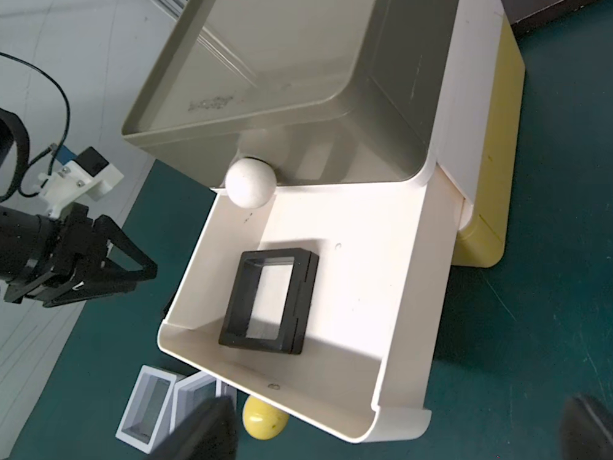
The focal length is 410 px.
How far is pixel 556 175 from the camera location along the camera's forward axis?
0.309m

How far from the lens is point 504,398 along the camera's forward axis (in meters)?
0.281

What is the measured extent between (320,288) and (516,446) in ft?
0.551

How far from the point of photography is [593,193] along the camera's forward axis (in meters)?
0.285

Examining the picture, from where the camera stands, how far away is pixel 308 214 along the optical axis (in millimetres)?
355

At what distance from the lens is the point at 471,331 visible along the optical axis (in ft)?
1.022

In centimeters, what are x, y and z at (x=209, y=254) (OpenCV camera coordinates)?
(-7.3, 1.6, 35.4)

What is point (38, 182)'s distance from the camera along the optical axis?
0.429 metres

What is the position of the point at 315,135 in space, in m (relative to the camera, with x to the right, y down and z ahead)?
(0.006, -0.045, 0.206)

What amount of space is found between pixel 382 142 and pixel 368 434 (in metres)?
0.134

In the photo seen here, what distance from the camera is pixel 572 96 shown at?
0.323 metres

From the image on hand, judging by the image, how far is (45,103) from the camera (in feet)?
2.369

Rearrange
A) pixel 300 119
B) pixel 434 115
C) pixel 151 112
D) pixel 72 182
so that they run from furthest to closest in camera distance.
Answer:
pixel 72 182 → pixel 151 112 → pixel 434 115 → pixel 300 119

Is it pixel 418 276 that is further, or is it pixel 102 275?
pixel 102 275

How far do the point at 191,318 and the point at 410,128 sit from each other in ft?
0.757

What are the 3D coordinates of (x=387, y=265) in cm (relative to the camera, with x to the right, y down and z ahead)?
(6.0, 2.2, 28.9)

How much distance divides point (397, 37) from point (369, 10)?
0.022 m

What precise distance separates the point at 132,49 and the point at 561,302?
79.6cm

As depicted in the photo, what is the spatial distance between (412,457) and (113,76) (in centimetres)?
74.2

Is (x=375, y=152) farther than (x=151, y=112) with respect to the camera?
No

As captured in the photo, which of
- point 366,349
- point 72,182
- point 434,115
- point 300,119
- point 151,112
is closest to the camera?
point 300,119

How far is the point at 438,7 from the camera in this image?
8.68 inches

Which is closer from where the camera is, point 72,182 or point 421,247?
point 421,247
